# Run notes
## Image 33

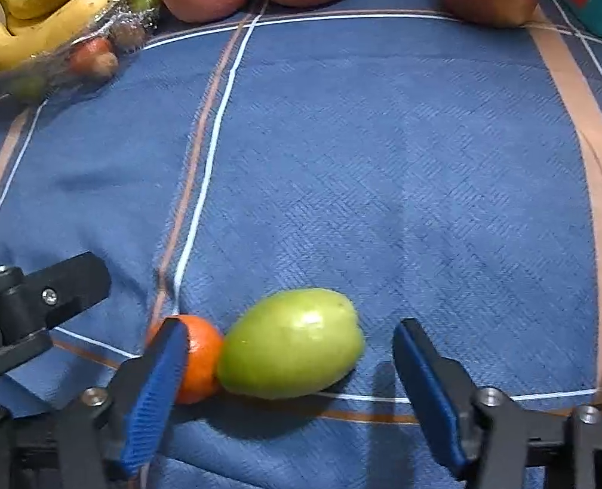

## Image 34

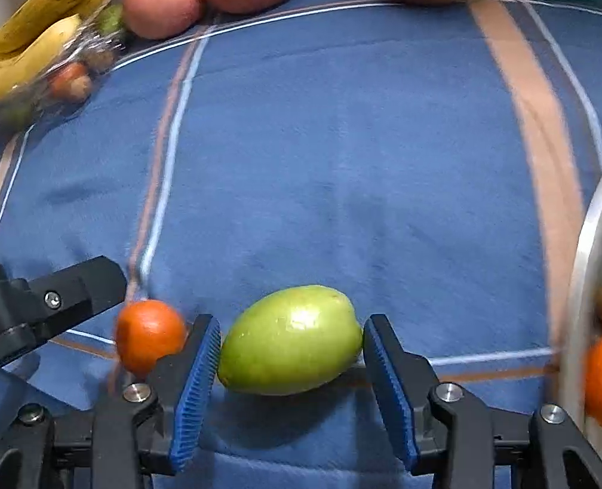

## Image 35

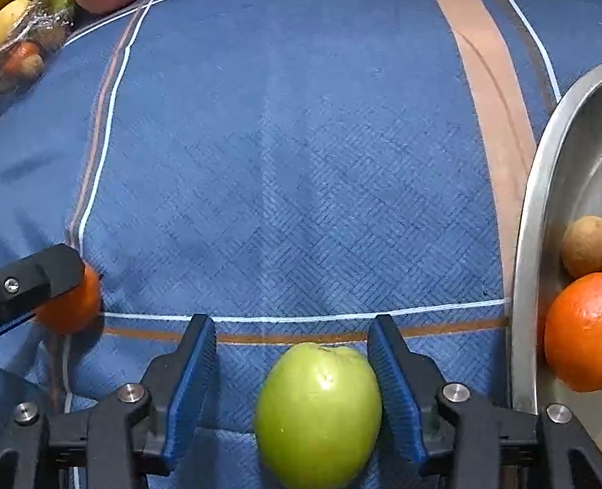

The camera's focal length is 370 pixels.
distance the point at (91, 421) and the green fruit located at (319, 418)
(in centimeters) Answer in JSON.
{"estimate_cm": 6}
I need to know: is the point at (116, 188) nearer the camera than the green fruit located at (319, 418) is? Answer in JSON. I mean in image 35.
{"estimate": false}
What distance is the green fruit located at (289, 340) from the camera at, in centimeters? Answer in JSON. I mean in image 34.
{"estimate_cm": 11}
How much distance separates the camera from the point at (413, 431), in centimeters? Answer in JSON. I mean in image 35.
{"estimate_cm": 7}
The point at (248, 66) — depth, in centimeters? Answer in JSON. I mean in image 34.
{"estimate_cm": 21}
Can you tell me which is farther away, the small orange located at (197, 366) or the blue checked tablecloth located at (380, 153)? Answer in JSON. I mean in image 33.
{"estimate": "blue checked tablecloth"}
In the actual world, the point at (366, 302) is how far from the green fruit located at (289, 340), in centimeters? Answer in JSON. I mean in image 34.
{"estimate_cm": 5}
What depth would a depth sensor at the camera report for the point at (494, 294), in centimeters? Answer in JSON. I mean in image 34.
{"estimate_cm": 13}
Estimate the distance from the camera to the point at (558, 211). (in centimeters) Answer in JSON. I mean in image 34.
{"estimate_cm": 13}
